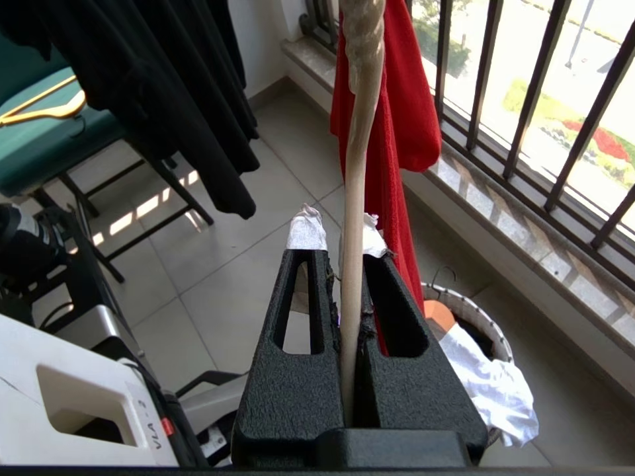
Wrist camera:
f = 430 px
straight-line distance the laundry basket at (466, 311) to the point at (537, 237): 0.3 meters
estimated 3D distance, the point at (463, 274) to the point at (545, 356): 0.3 meters
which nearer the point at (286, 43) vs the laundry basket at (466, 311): the laundry basket at (466, 311)
